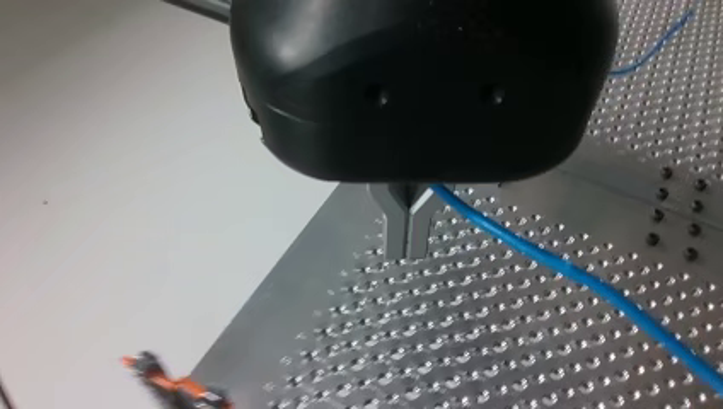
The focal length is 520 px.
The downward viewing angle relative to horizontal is 47 deg.
